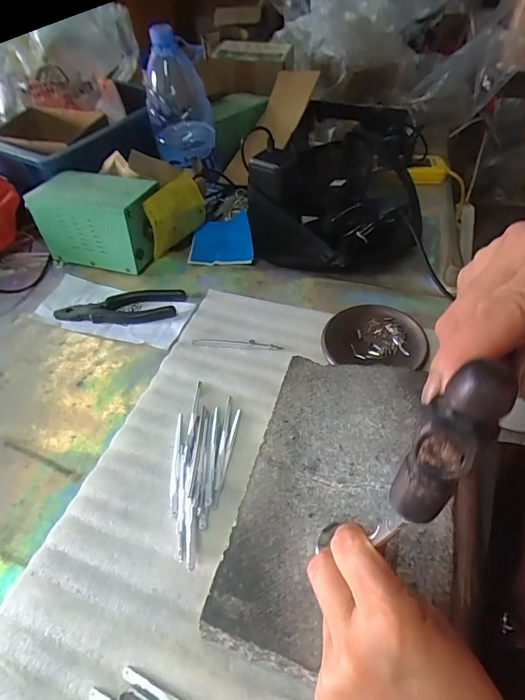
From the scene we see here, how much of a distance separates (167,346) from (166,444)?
13.5 cm

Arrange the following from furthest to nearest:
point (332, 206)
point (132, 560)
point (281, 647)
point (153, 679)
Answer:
point (332, 206) > point (132, 560) > point (153, 679) > point (281, 647)

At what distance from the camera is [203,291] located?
0.546 meters

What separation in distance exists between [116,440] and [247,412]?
0.440ft

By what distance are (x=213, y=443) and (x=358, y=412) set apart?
143mm

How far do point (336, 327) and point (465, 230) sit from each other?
2.426ft

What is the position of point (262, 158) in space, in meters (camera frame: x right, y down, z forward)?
(0.000, -0.259, 0.543)

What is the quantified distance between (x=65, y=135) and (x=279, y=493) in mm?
767

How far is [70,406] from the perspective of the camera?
17.45 inches

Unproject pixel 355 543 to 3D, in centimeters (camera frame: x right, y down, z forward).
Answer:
(4.7, 9.8, 20.2)

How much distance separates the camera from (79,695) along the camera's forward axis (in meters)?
0.275

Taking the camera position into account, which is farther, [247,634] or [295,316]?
[295,316]

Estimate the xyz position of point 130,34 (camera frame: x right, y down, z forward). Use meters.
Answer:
(-0.311, -0.741, 0.942)

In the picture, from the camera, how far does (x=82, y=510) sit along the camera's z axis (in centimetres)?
35.8

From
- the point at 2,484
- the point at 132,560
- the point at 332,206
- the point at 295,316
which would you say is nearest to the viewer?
the point at 132,560

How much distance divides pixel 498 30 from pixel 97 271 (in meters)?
0.785

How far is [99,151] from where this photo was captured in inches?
32.60

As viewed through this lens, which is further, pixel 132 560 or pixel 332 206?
pixel 332 206

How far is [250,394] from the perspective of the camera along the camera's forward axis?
0.433 meters

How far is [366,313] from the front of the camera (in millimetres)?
484

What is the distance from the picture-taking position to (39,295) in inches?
22.54

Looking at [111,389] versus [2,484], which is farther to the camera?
[111,389]

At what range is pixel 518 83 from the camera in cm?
82.9
